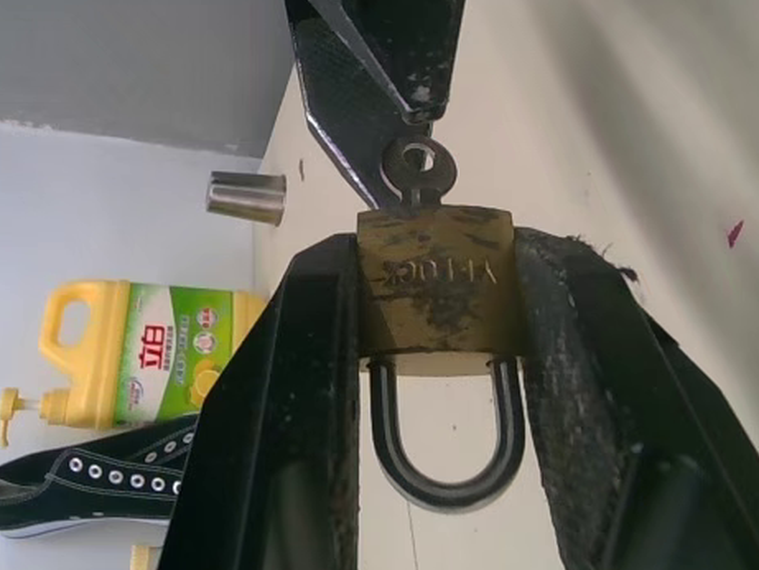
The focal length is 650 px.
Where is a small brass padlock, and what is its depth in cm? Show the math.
Position in the image: (440, 297)
Endpoints: (439, 143), (444, 509)
Span in pixels = √((444 − 439)² + (509 − 143)²) = 366 px
Physical span ≈ 5.5 cm
Depth = focal length × physical span ÷ span in pixels = 650 × 5.5 ÷ 366 = 9.8 cm
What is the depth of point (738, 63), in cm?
16.0
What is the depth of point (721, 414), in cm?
6.3
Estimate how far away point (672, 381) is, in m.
0.064
